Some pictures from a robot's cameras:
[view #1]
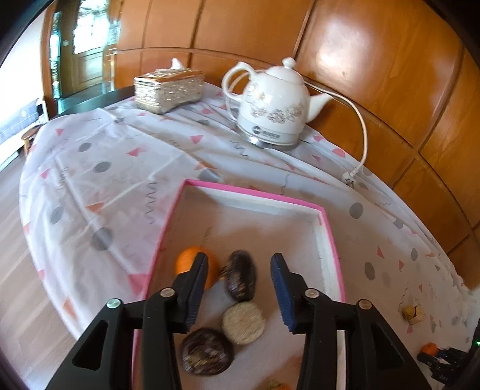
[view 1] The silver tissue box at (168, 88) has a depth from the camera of 35.7 cm.
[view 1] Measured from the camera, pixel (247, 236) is 21.5 cm away.
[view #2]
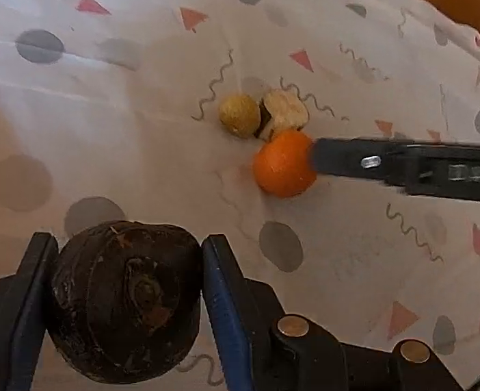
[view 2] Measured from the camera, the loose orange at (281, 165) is 23.2 cm away.
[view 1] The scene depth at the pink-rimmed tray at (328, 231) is 21.2 cm.
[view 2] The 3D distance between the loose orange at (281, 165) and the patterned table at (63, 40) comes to 15.7 cm.
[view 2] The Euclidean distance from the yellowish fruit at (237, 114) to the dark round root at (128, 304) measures 17.9 cm.
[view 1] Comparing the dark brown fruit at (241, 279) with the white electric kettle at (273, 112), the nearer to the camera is the dark brown fruit.
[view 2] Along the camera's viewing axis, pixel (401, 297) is 26.5 cm out.
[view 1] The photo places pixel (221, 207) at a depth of 23.3 cm.
